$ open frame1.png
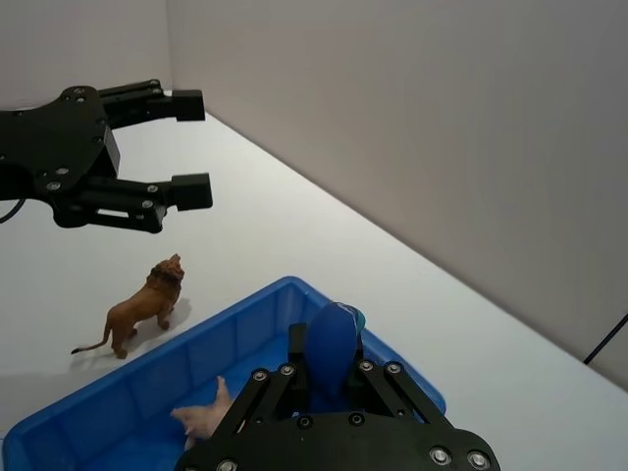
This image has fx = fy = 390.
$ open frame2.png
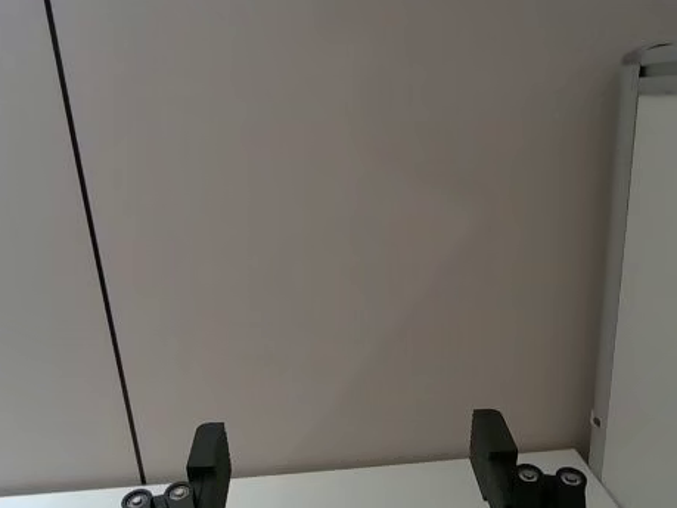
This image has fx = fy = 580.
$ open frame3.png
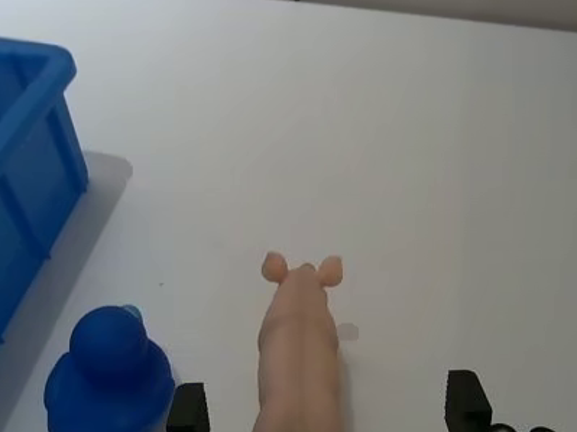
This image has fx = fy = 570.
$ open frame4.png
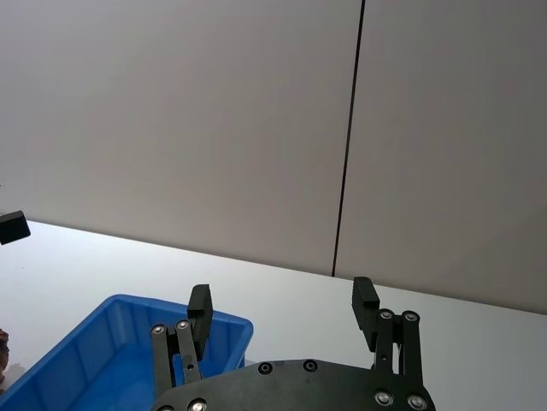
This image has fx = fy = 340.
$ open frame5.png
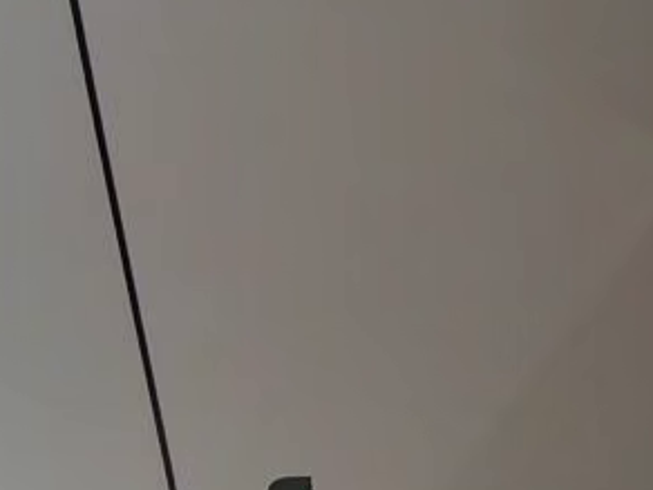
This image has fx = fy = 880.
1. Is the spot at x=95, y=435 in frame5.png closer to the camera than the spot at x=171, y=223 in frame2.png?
no
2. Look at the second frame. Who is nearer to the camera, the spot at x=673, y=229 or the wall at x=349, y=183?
the spot at x=673, y=229
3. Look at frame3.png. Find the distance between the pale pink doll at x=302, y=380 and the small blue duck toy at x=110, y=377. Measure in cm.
about 6.7 cm
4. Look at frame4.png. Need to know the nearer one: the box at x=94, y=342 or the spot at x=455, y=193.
the box at x=94, y=342
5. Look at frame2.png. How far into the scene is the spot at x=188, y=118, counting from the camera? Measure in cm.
about 46.6 cm
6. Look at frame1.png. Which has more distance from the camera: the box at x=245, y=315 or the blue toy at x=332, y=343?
the box
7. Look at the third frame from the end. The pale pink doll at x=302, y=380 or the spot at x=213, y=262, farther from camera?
the spot at x=213, y=262
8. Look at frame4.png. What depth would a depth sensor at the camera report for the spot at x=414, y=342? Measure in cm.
about 12.8 cm
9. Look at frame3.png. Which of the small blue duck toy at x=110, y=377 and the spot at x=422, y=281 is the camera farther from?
the spot at x=422, y=281
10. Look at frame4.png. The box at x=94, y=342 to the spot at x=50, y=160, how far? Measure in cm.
about 44.9 cm
